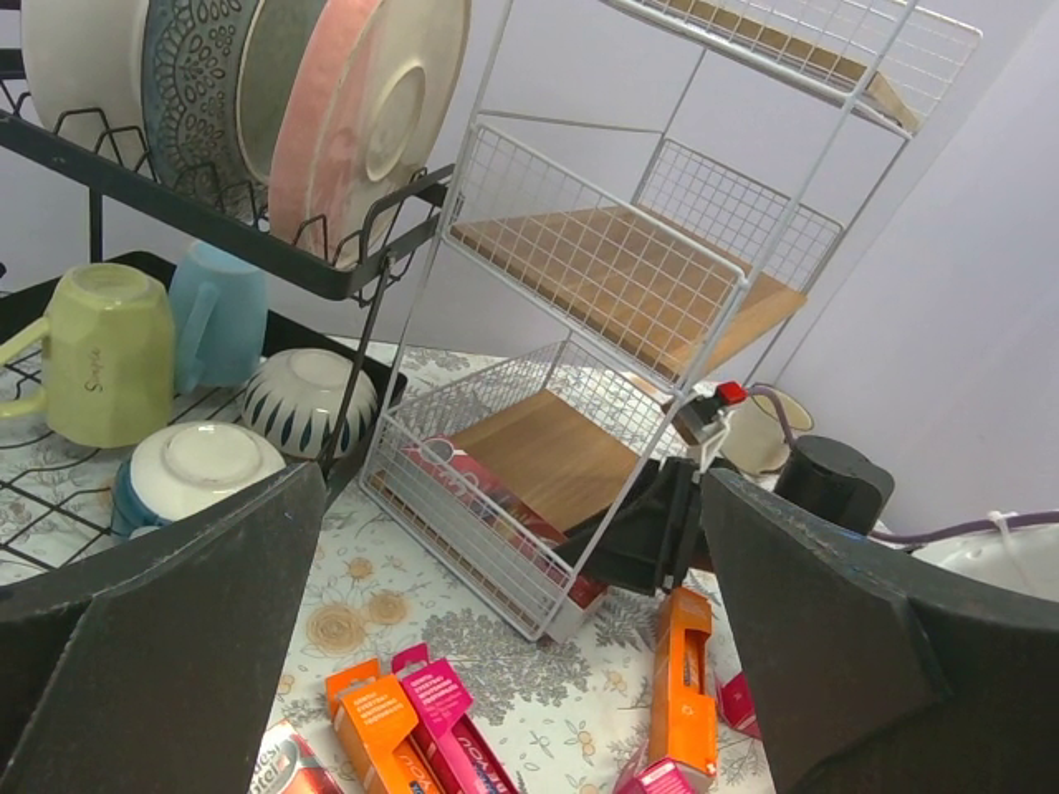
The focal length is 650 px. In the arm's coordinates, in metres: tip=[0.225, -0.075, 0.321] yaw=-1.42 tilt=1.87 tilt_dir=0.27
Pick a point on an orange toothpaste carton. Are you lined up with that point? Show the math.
Orange toothpaste carton: at (373, 715)
Spot straight below the gripper: below the picture
Error right in the picture ~ 0.016 m
Error up in the picture ~ 0.102 m
Picture right, in the arm's axes = (cos(yaw), sin(yaw)) = (cos(-1.42), sin(-1.42)) = (0.150, -0.989)
Picture up, in the arm's axes = (-sin(yaw), cos(yaw)) = (0.989, 0.150)
Move = error right * picture right + error up * picture up = 0.016 * (0.150, -0.989) + 0.102 * (0.989, 0.150) = (0.103, -0.001) m
New position = tip + move = (0.225, -0.075) + (0.103, -0.001) = (0.328, -0.076) m
Distance to move = sqrt(0.103**2 + (-0.001)**2) = 0.103 m
Lined up (within 0.02 m)? 0.103 >= 0.02, so no
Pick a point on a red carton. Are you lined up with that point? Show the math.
Red carton: at (465, 765)
Spot straight below the gripper: below the picture
Error right in the picture ~ 0.073 m
Error up in the picture ~ 0.084 m
Picture right, in the arm's axes = (cos(yaw), sin(yaw)) = (cos(-1.42), sin(-1.42)) = (0.150, -0.989)
Picture up, in the arm's axes = (-sin(yaw), cos(yaw)) = (0.989, 0.150)
Move = error right * picture right + error up * picture up = 0.073 * (0.150, -0.989) + 0.084 * (0.989, 0.150) = (0.094, -0.060) m
New position = tip + move = (0.225, -0.075) + (0.094, -0.060) = (0.319, -0.135) m
Distance to move = sqrt(0.094**2 + (-0.060)**2) = 0.112 m
Lined up (within 0.02 m)? 0.112 >= 0.02, so no
